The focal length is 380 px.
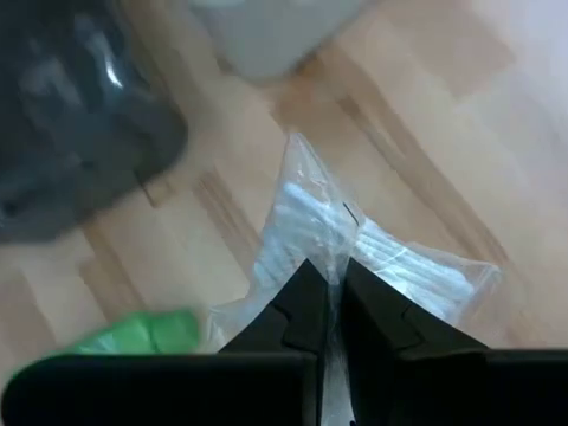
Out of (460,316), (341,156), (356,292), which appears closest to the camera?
(356,292)

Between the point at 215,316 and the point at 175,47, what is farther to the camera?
the point at 175,47

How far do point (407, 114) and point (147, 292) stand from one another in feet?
0.583

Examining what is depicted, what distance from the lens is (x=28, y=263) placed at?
0.235 meters

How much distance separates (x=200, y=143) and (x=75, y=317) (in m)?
0.123

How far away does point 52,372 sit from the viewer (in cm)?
3.6

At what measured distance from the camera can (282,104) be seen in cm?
22.7

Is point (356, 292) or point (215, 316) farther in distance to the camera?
point (215, 316)

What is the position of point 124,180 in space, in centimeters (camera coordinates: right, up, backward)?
(-9.5, 1.9, -23.4)

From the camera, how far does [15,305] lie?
0.232 m

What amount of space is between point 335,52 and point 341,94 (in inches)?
1.05

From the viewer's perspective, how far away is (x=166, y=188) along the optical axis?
22.9 centimetres

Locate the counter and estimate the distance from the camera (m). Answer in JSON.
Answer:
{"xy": [539, 154], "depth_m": 0.199}

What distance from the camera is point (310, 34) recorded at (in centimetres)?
22.3

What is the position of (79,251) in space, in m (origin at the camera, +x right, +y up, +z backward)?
(-0.120, -0.023, -0.231)

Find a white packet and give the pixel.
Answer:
(363,256)

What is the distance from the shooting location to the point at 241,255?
0.216 m

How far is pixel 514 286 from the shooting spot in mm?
191

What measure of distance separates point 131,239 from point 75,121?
8.8 cm
